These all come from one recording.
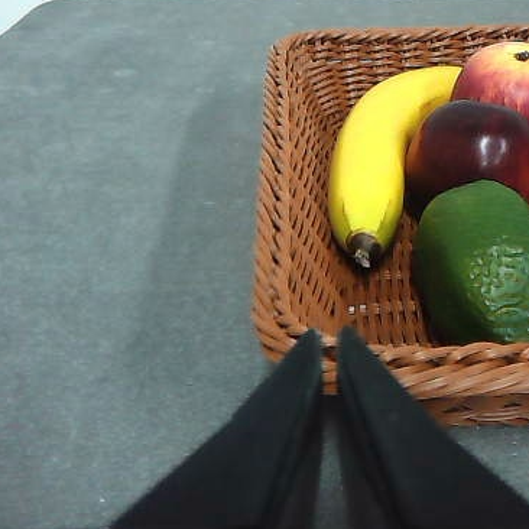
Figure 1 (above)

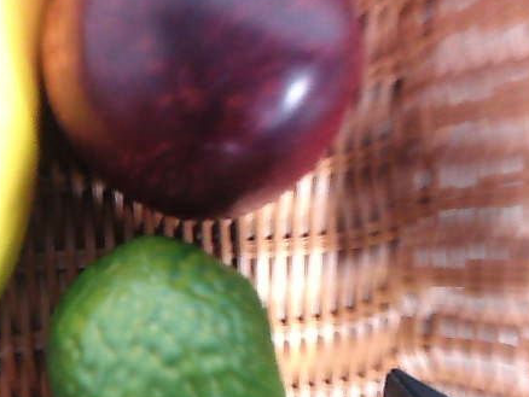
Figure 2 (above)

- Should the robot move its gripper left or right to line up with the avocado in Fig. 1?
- right
